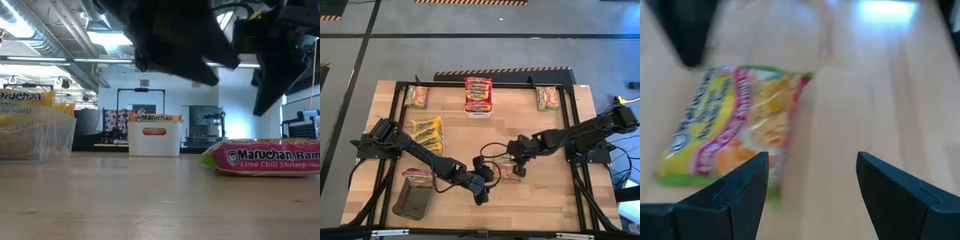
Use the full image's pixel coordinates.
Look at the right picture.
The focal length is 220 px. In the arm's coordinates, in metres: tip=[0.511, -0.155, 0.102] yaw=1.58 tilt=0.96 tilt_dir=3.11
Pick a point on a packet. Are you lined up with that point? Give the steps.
Packet: pixel (737, 127)
Going straight down, the gripper lands at: (797, 209)
Offset right in the image ≈ -0.056 m
Offset up in the image ≈ 0.061 m
Image right, in the arm's axes = (cos(yaw), sin(yaw)) = (cos(1.58), sin(1.58)) = (-0.009, 1.000)
Image up, in the arm's axes = (-sin(yaw), cos(yaw)) = (-1.000, -0.009)
Move = offset right × image right + offset up × image up = -0.056 × (-0.009, 1.000) + 0.061 × (-1.000, -0.009) = (-0.060, -0.057) m
New position = tip + move = (0.511, -0.155) + (-0.060, -0.057) = (0.451, -0.212) m
Length of the move = √((-0.060)² + (-0.057)²) = 0.083 m
Lined up (within 0.02 m)? 0.083 ≥ 0.02, so no
